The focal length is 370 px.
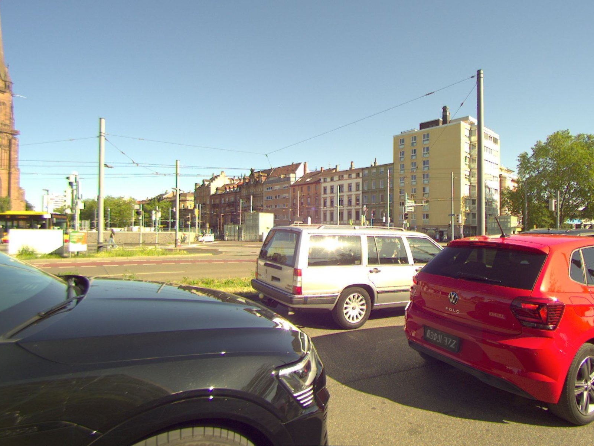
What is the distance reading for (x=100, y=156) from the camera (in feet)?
67.4

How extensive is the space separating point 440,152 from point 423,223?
14.4 m

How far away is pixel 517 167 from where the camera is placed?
70515 mm

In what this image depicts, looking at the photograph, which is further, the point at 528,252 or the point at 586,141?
the point at 586,141

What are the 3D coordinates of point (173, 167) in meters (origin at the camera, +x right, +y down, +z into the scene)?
(-10.38, -4.49, 31.86)

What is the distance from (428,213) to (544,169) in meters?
22.1

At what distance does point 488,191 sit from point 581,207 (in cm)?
1740

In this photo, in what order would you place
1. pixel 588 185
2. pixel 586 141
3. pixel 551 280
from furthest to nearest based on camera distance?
pixel 586 141, pixel 588 185, pixel 551 280

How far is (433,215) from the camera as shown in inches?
2894

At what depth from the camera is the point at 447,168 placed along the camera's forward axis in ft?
234

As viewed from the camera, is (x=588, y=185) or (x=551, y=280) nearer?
(x=551, y=280)

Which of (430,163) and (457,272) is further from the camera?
(430,163)

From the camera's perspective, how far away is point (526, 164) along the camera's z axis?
6836 centimetres

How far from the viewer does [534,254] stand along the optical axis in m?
2.90

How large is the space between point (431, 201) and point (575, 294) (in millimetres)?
75676

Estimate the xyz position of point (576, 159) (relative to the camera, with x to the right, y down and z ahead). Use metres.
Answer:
(46.07, -10.09, 57.37)

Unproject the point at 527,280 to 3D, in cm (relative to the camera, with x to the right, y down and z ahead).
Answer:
(176, 42, 268)

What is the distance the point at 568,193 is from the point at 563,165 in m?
7.74

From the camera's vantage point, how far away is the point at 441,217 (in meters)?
72.2

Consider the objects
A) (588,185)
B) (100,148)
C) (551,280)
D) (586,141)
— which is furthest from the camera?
(586,141)

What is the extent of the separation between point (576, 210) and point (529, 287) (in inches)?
3392

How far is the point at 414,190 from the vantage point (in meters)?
76.8

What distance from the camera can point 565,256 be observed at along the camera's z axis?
2961 millimetres
